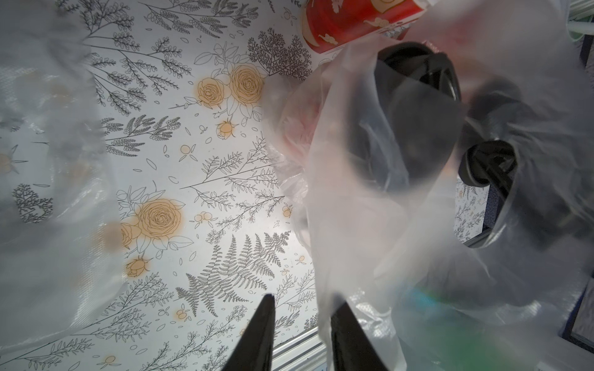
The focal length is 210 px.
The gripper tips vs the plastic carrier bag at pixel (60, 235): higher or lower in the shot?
lower
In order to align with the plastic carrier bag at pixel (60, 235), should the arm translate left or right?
left
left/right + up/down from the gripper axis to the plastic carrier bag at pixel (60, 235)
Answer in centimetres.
23 left / 4 down
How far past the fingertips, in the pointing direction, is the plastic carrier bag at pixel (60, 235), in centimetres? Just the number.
9
